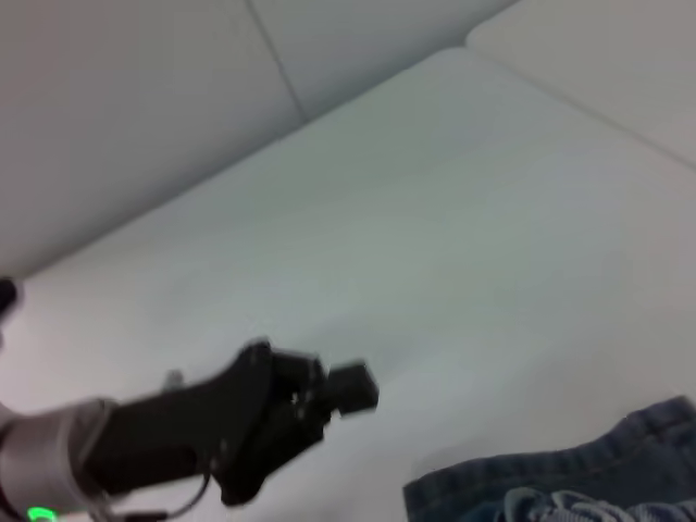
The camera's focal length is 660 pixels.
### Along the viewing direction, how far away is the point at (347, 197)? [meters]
Estimated at 0.622 meters.

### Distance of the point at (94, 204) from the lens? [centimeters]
It's 72.1 centimeters away.

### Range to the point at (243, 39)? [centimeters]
Depth: 68.5 centimeters.

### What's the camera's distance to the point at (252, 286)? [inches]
Estimated at 22.7 inches.

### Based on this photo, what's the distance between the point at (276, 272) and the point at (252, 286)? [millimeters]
That's roughly 24 millimeters.

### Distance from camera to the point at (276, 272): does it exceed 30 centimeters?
yes

